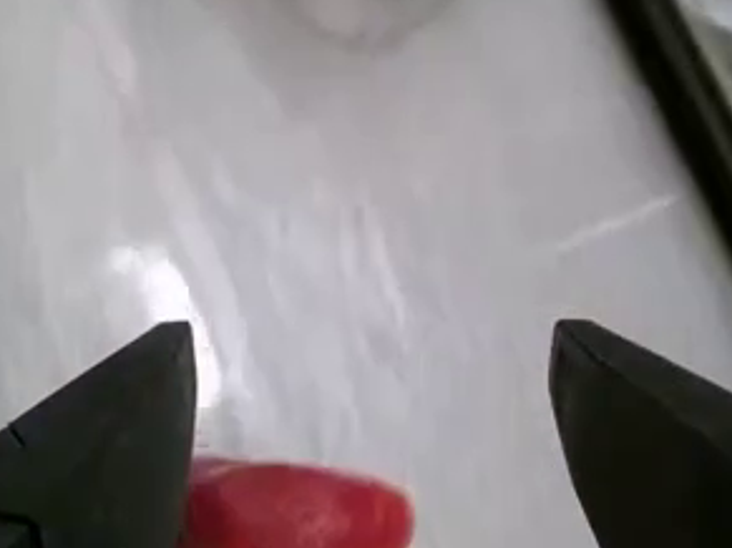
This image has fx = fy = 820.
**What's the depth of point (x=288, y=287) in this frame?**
approx. 28.5 cm

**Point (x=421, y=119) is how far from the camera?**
approx. 32.2 cm

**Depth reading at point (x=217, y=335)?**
approx. 27.2 cm

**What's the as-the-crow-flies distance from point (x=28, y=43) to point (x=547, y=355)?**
approx. 21.9 cm

